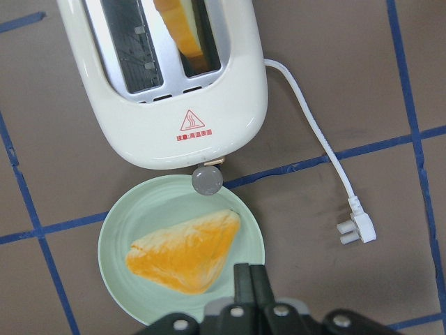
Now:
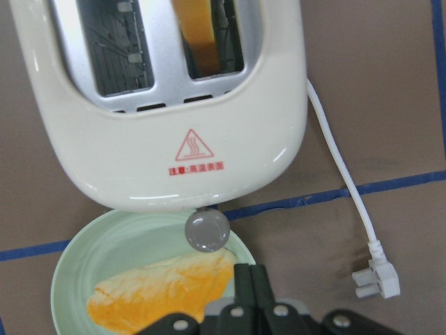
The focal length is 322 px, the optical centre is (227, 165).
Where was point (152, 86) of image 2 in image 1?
[162, 84]
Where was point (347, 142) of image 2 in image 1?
[324, 117]
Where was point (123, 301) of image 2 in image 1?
[153, 252]
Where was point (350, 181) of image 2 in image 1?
[328, 148]
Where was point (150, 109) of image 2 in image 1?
[161, 99]
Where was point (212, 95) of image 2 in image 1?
[201, 87]
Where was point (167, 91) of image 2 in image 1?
[172, 86]
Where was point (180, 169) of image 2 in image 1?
[183, 136]
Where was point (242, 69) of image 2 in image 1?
[219, 68]
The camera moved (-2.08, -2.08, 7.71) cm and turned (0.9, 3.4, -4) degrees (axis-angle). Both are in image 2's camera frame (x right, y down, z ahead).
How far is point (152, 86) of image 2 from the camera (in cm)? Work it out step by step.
Same point in image 1: (162, 84)
Lens distortion: small
With the camera's turn undone = (162, 84) rotated by (-0.9, -3.4, 4) degrees = (148, 83)
Shift in x = 148 - 152 = -4 px, too small to triangulate
Depth by eye ~ 15.1 cm
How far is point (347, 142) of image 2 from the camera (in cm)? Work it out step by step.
Same point in image 1: (324, 117)
Lens distortion: small
With the camera's turn undone = (324, 117) rotated by (-0.9, -3.4, 4) degrees = (306, 129)
Shift in x = 306 - 347 = -41 px
Pixels from centre = 306 - 227 = 79 px
Depth = (focal length * move right - pixels from centre * move ahead) / shift = (322 * (-2.08) - 79 * 7.71) / (-41) = (-669.76 - 609.09) / (-41) = -1278.85 / (-41) = 31.2 cm
